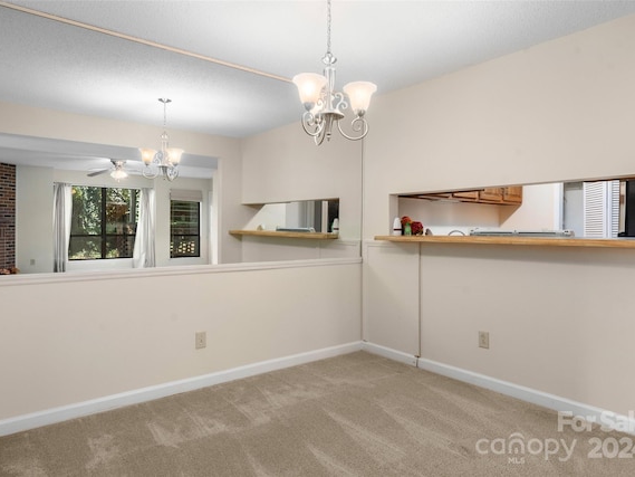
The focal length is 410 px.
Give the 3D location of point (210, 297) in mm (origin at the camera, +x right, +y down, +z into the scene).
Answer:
(-777, 429, 2979)

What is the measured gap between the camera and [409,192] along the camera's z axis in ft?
11.1

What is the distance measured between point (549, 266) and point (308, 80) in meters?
1.91

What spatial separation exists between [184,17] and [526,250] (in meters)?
2.56

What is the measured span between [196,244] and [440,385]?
216 centimetres

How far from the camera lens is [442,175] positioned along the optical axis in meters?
3.15

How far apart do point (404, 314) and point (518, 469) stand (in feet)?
5.37

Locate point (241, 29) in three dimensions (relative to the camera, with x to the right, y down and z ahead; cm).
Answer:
(-46, -125, 247)

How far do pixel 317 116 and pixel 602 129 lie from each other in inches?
64.6

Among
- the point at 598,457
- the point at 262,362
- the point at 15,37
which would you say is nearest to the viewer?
the point at 598,457

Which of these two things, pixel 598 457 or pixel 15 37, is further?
pixel 15 37

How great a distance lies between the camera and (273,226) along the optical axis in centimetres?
395

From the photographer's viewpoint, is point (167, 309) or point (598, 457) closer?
point (598, 457)

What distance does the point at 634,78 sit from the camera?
7.26 ft

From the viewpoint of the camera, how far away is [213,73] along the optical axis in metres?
3.05

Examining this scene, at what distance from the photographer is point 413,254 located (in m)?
3.42

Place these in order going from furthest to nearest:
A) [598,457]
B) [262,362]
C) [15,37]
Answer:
1. [262,362]
2. [15,37]
3. [598,457]

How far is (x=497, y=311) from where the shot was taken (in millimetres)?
2896

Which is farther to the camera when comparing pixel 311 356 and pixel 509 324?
pixel 311 356

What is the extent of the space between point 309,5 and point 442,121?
1441 millimetres

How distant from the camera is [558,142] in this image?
252 cm

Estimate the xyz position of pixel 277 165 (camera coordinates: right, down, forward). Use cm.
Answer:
(-39, -71, 401)

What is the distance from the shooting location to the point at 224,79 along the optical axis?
3.15m
